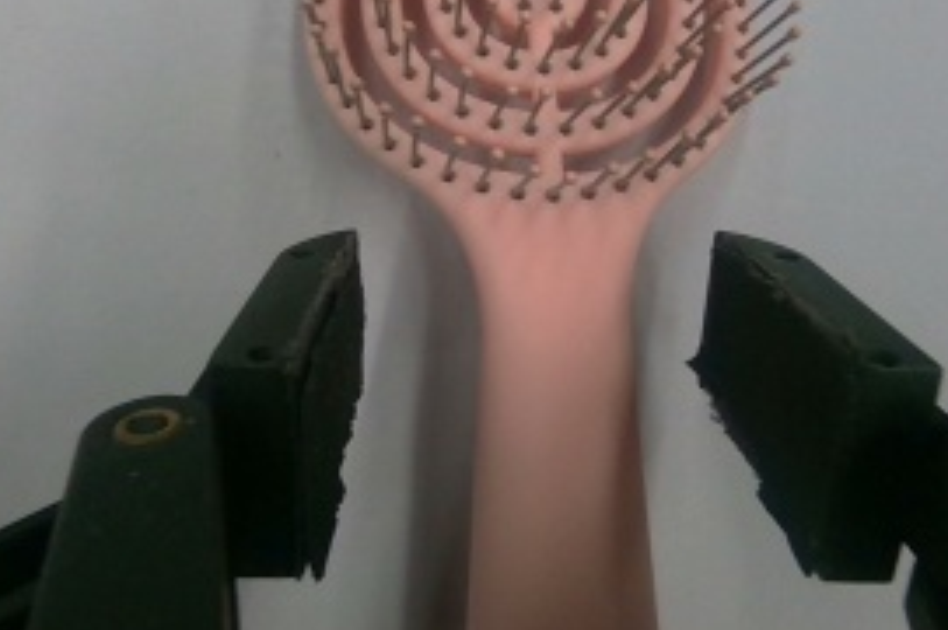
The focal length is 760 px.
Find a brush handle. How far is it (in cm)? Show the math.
Pixel: (557, 558)
Edges: (479, 444), (640, 442)
Size in the image = sqrt((640 - 479)^2 + (444 - 442)^2) = 161 px
Physical size: about 2.0 cm
Depth = focal length * physical size / size in the image = 760 * 2.0 / 161 = 9.4 cm
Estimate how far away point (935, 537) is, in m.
0.064
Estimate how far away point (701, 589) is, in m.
0.114
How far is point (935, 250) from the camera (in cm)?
12.3
